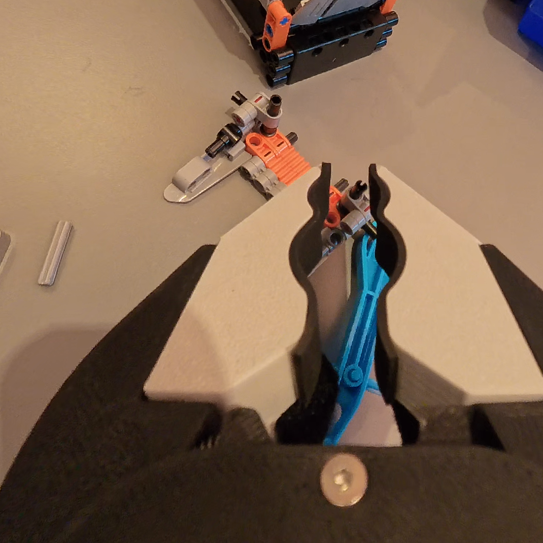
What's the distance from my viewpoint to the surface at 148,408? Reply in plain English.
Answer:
About 2.8 inches.
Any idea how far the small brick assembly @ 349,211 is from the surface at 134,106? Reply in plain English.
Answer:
Around 4.1 inches, point to point.
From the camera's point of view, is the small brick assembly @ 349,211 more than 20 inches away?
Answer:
no
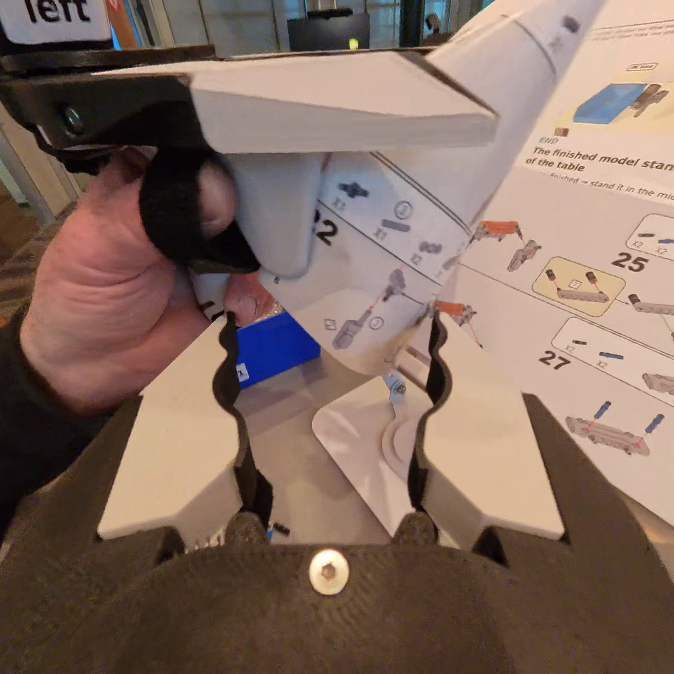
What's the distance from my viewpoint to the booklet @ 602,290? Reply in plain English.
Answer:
About 6.7 inches.
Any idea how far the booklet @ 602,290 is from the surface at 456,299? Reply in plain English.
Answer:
Around 2.9 inches, point to point.
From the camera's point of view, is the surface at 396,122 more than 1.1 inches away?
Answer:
yes
